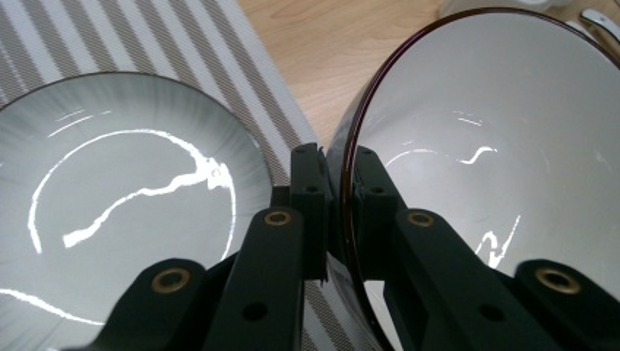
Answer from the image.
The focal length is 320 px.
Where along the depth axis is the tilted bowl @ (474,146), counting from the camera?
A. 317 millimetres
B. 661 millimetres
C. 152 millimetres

C

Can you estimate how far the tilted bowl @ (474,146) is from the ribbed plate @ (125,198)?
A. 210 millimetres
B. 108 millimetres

A

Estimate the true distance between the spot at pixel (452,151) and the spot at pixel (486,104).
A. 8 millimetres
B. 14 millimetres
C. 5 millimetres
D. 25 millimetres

D

